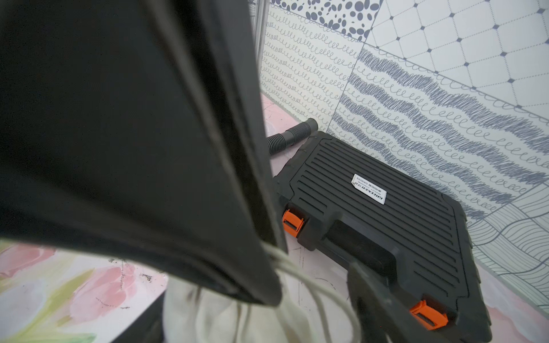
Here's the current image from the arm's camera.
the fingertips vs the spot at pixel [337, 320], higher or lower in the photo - Higher
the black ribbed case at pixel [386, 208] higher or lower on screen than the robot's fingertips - Higher
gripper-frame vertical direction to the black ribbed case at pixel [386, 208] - Down
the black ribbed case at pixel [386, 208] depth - 0.367 metres
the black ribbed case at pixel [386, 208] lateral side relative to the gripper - Right
